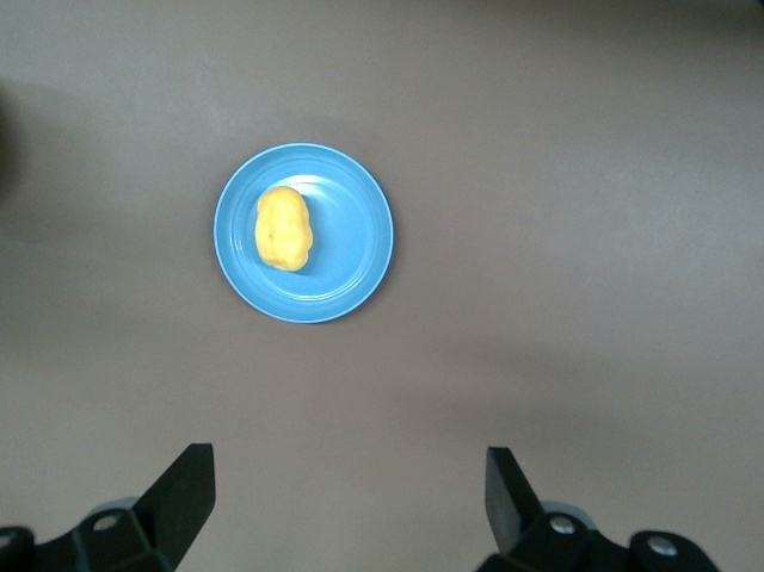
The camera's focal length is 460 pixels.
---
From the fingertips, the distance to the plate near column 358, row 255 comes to 15 inches.
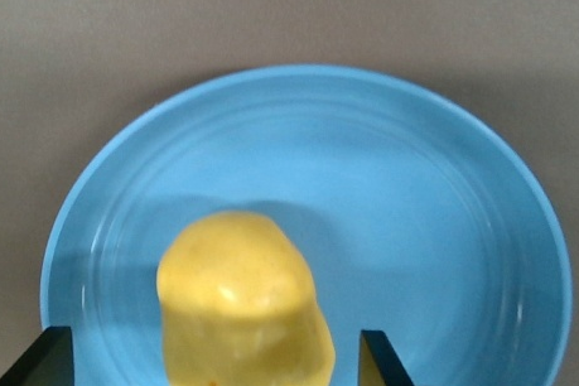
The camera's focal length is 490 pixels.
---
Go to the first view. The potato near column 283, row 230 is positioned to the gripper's left.
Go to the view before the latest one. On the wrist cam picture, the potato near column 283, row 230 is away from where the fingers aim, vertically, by 3 inches up.
